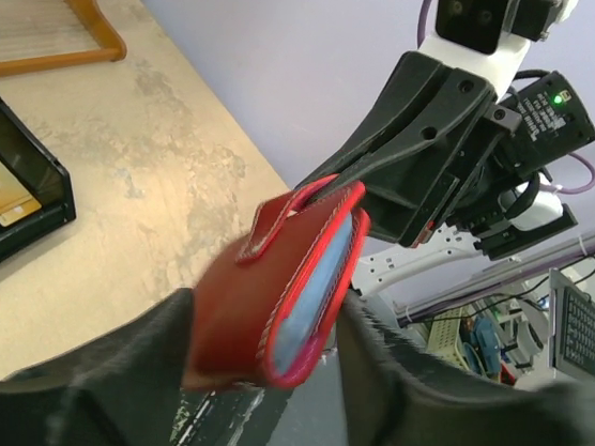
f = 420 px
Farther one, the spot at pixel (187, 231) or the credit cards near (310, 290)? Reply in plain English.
As for the spot at pixel (187, 231) and the credit cards near (310, 290), the farther away is the spot at pixel (187, 231).
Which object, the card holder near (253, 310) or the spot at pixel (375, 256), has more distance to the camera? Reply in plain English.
Of the card holder near (253, 310) and the spot at pixel (375, 256), the more remote from the camera is the spot at pixel (375, 256).
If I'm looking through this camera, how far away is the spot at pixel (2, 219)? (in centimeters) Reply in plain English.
The spot at pixel (2, 219) sits 46.0 centimeters from the camera.
